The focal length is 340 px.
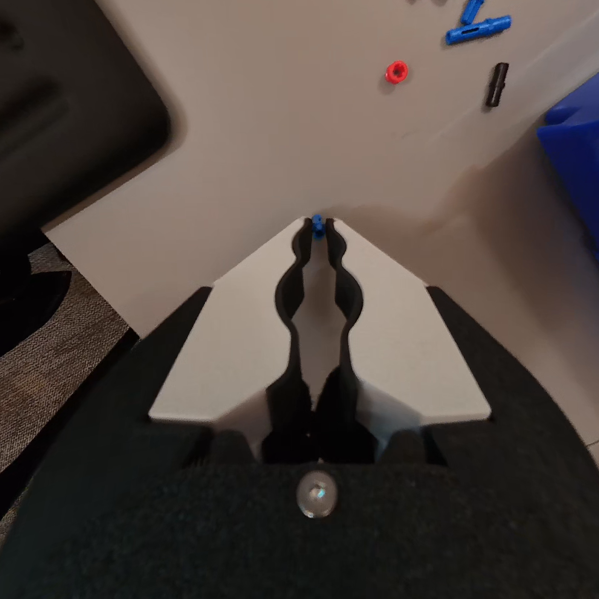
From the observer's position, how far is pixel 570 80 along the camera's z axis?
127 mm

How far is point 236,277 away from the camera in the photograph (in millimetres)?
101

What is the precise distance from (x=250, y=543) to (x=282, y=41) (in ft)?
0.502

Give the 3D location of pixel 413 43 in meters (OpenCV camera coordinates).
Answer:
(0.046, -0.104, 0.123)

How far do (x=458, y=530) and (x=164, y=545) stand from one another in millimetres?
39

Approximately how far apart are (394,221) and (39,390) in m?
1.295

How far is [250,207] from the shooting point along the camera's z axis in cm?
15.7

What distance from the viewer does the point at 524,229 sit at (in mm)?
158

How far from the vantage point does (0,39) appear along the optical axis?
0.111 meters

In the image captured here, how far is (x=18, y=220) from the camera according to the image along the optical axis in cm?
14.4

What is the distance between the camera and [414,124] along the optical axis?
0.451 ft

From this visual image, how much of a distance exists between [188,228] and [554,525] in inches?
6.15

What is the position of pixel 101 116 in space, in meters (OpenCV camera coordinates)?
(-0.071, -0.068, 0.123)

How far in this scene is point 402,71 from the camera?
12.4 cm

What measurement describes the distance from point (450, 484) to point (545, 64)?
166 mm

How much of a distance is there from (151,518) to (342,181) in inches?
5.29

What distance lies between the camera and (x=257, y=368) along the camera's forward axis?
3.00 inches

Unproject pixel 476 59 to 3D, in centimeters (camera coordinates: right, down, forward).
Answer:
(7.3, -10.0, 12.5)
